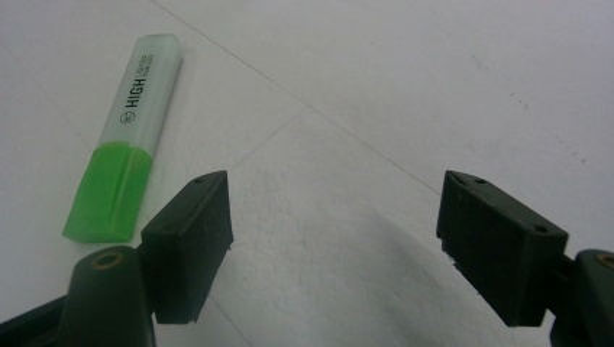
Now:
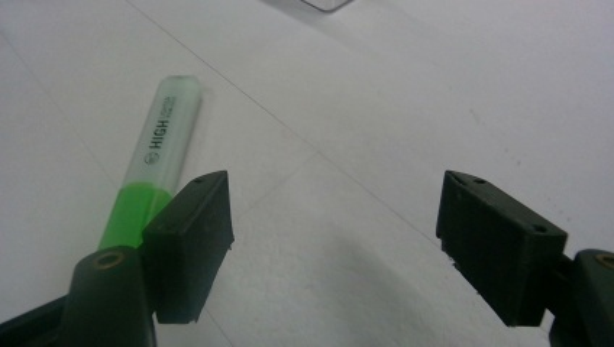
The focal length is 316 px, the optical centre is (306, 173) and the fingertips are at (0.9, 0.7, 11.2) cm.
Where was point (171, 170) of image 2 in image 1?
[149, 129]
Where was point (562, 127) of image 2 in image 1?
[573, 68]
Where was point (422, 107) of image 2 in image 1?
[419, 56]
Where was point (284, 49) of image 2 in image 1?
[270, 6]
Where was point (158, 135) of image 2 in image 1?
[134, 93]
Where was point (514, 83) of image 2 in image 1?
[519, 26]
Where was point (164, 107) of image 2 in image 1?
[140, 66]
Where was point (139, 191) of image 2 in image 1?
[115, 151]
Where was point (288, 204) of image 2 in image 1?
[277, 159]
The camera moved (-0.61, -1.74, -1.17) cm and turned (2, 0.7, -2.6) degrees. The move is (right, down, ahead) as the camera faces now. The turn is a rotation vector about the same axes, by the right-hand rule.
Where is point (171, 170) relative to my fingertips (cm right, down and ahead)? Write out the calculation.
Same point in image 1: (149, 129)
Lens distortion: small
With the camera's turn undone = (149, 129) rotated by (-2, -0.7, 2.6) degrees = (147, 133)
Disparity in y = 133 − 170 = -37 px
Pixels from centre = 133 − 173 = -40 px
Depth = (focal length × move down − pixels from centre × move ahead) ÷ disparity = (316 × (-1.74) − (-40) × (-1.17)) ÷ (-37) = (-549.84 − 46.8) ÷ (-37) = -596.64 ÷ (-37) = 16.1 cm
Right of the camera = (x − centre x) × depth ÷ focal length = (171 − 306) × 16.1 ÷ 316 = -6.9 cm
Down from the camera = (y − centre y) × depth ÷ focal length = (170 − 173) × 16.1 ÷ 316 = -0.2 cm
Offset = (right, down, depth) − fingertips = (-6.9, -0.2, 16.1) − (0.9, 0.7, 11.2) = (-7.8, -0.9, 4.9) cm
Between the fingers? no
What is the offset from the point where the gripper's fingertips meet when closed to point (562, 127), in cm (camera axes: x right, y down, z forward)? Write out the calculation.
Same point in image 1: (573, 68)
Lens distortion: small
With the camera's turn undone = (573, 68) rotated by (-2, -0.7, 2.6) degrees = (568, 93)
Disparity in y = 93 − 127 = -34 px
Pixels from centre = 93 − 173 = -80 px
Depth = (focal length × move down − pixels from centre × move ahead) ÷ disparity = (316 × (-1.74) − (-80) × (-1.17)) ÷ (-34) = (-549.84 − 93.6) ÷ (-34) = -643.44 ÷ (-34) = 18.9 cm
Right of the camera ≈ 15.5 cm
Down from the camera ≈ -2.7 cm
Offset = (right, down, depth) − fingertips = (15.5, -2.7, 18.9) − (0.9, 0.7, 11.2) = (14.6, -3.4, 7.7) cm
Between the fingers? no
